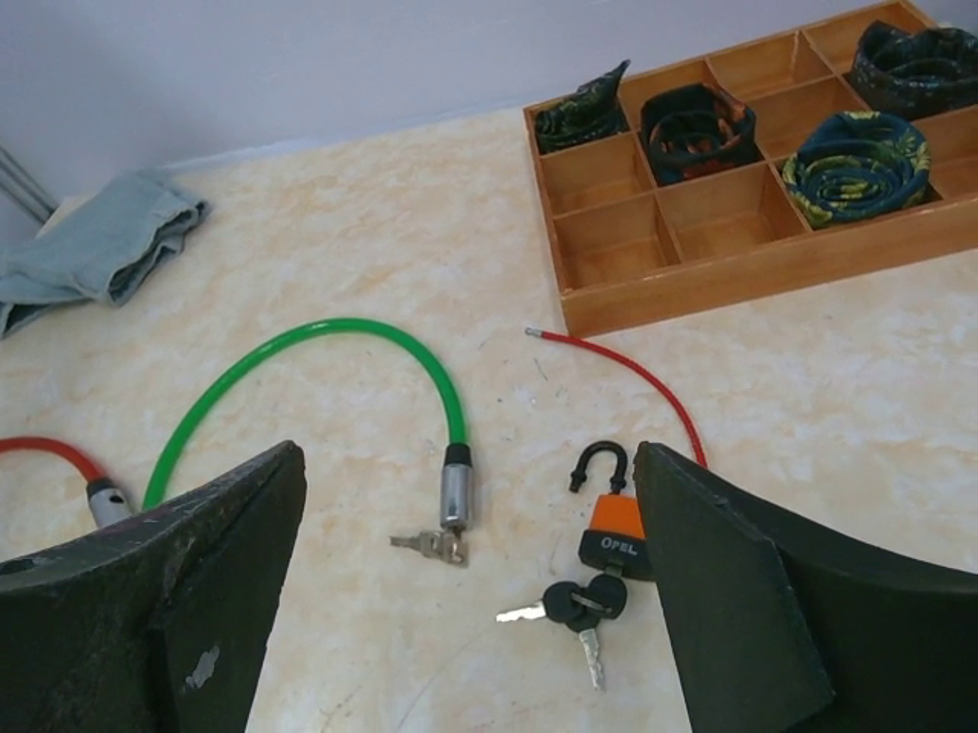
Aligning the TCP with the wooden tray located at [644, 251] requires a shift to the right.
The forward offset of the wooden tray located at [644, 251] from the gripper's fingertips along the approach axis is 0.31 m.
